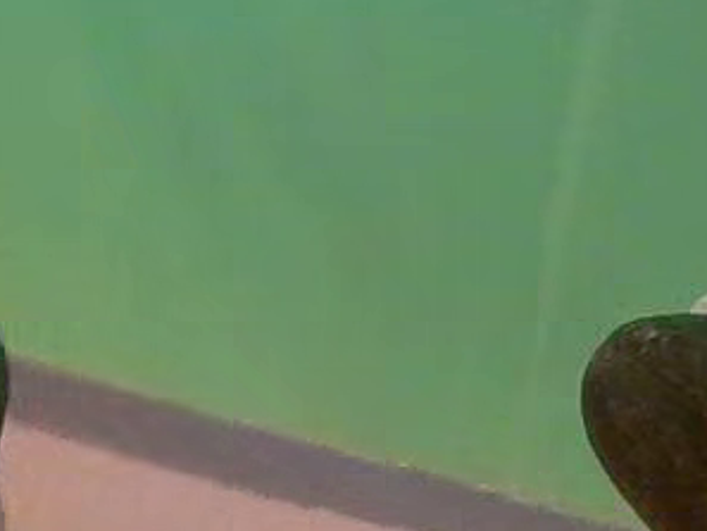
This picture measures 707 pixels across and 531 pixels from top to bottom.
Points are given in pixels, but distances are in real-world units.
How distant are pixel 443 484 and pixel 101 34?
204mm

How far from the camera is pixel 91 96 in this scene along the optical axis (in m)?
0.304

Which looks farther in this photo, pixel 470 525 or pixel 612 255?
pixel 470 525

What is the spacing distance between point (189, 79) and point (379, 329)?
0.330ft

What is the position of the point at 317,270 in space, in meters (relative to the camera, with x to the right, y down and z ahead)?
(-0.012, 0.002, 0.311)

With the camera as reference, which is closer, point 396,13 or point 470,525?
point 396,13

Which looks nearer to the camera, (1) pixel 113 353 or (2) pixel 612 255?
(2) pixel 612 255

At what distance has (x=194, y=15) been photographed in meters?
0.276

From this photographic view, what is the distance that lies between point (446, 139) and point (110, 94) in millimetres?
109

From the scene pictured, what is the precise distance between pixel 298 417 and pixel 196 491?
101 millimetres

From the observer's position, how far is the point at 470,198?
279 mm

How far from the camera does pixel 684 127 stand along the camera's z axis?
0.249m

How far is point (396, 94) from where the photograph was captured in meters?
0.269

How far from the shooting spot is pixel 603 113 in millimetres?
254

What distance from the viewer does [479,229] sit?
0.931 ft

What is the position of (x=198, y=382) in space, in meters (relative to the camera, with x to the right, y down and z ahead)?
(-0.060, 0.045, 0.362)

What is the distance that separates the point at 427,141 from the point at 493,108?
0.021m

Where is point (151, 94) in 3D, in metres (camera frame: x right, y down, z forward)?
(-0.064, -0.054, 0.296)

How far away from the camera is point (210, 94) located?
11.37 inches

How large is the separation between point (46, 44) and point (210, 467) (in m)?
0.199

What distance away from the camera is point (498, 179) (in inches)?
10.76

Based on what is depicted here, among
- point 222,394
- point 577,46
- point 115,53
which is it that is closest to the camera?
point 577,46

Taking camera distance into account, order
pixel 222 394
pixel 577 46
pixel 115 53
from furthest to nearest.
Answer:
pixel 222 394, pixel 115 53, pixel 577 46
